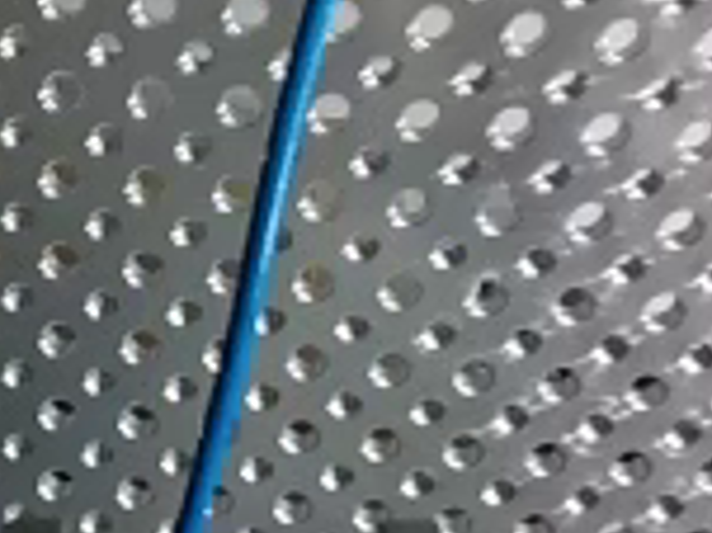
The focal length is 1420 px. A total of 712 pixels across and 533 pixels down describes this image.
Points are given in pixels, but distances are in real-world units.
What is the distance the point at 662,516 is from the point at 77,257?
0.515 feet

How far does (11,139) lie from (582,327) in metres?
0.139

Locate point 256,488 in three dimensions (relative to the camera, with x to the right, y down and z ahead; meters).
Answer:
(-0.024, 0.055, 0.351)

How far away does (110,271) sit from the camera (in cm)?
33.1

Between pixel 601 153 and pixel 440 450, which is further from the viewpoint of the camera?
pixel 440 450

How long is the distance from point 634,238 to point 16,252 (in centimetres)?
14.2

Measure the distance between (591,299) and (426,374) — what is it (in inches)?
1.64

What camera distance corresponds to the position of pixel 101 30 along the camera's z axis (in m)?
0.314

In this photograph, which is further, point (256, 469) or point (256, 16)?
point (256, 469)

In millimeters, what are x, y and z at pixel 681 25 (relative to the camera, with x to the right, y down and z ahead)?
(68, -50, 317)

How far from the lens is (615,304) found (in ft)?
1.105

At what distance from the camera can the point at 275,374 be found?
1.117 ft

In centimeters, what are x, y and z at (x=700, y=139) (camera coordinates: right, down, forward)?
(7.5, -2.7, 32.8)

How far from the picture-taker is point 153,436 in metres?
0.346

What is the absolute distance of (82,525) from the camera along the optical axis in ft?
1.165

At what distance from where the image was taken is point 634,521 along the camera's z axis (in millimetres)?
356

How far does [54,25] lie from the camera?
0.313 meters

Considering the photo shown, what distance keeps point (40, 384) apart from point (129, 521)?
4.3cm

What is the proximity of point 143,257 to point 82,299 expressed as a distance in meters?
0.018

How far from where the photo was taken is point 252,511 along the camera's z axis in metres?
0.353
